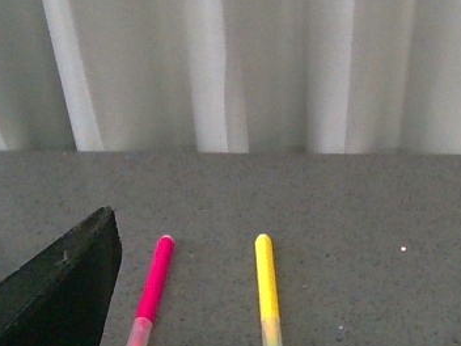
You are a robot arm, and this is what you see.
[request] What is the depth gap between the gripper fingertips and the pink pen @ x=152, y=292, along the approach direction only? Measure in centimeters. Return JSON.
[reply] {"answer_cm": 23}
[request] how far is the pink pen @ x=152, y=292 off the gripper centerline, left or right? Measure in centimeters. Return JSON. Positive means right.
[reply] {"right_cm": -12}
